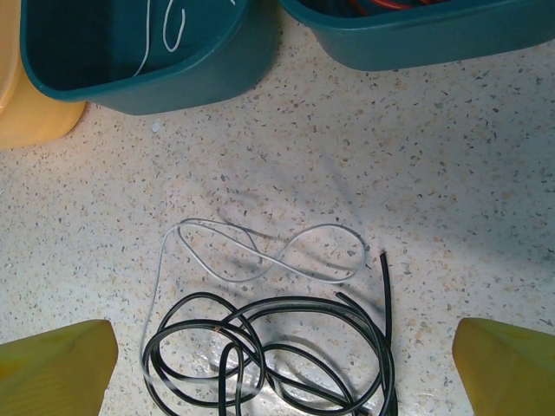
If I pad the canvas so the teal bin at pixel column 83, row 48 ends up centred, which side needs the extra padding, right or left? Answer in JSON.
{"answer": "left"}
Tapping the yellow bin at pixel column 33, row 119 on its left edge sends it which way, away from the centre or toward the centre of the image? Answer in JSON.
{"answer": "toward the centre"}
